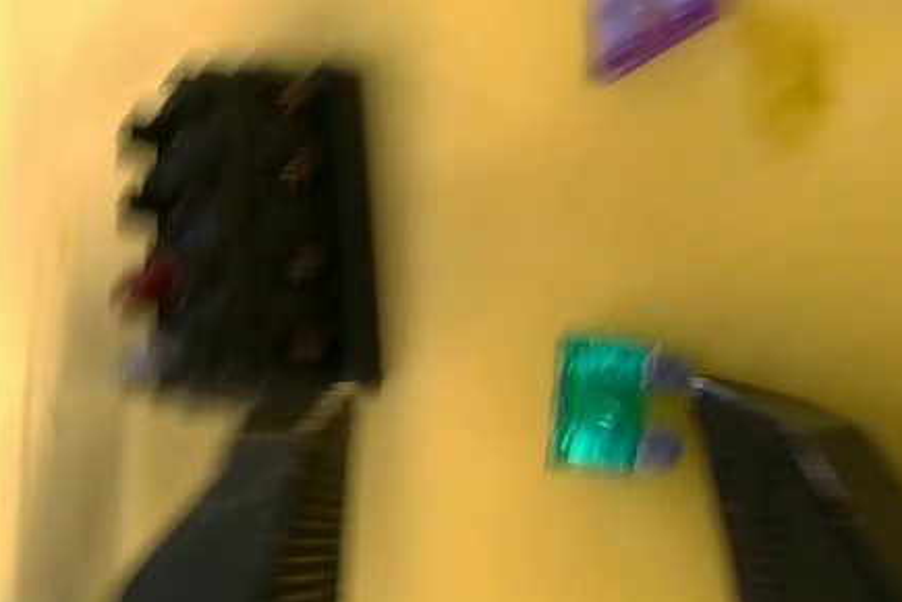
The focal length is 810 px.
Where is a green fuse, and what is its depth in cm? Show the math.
Pixel: (608, 430)
Edges: (613, 473), (626, 340)
Size in the image = √((626 − 613)² + (473 − 340)²) = 134 px
Physical size ≈ 1.7 cm
Distance = focal length × physical size ÷ size in the image = 810 × 1.7 ÷ 134 = 10.3 cm
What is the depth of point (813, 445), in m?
0.077
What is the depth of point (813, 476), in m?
0.074
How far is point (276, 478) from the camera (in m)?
0.072
